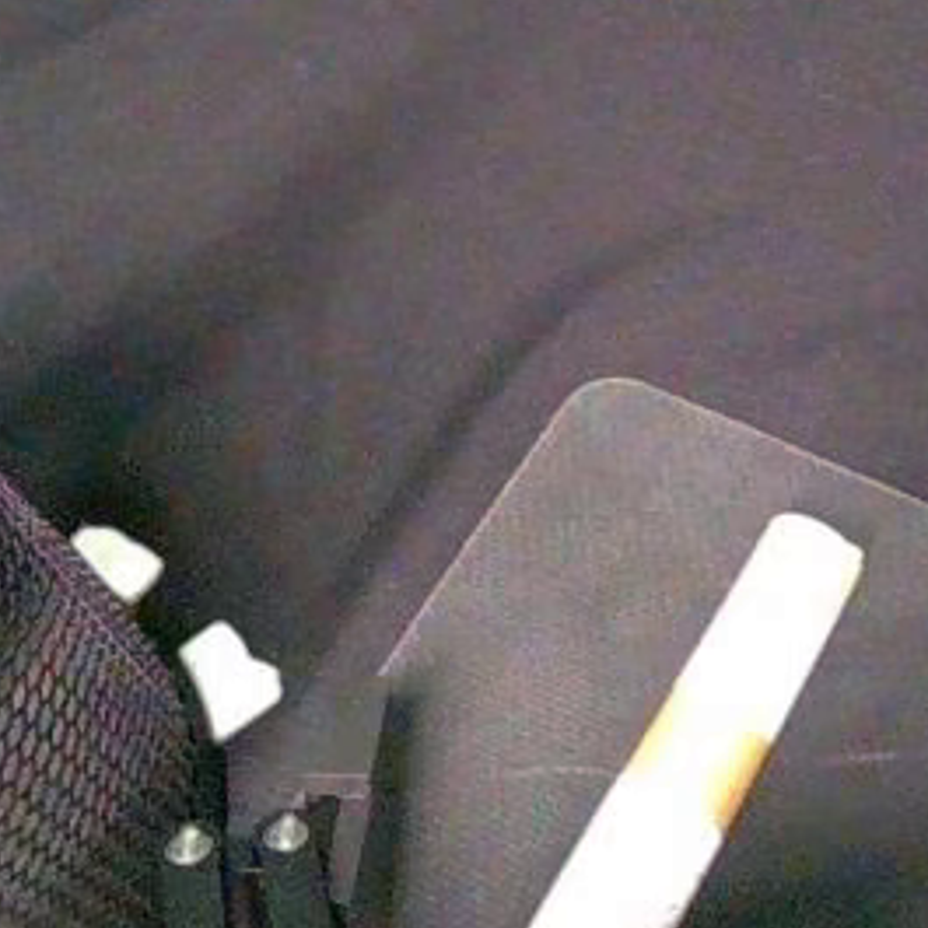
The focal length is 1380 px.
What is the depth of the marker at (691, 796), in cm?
17.8
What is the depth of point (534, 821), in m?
0.181
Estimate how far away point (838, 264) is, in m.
0.238
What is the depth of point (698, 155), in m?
0.256
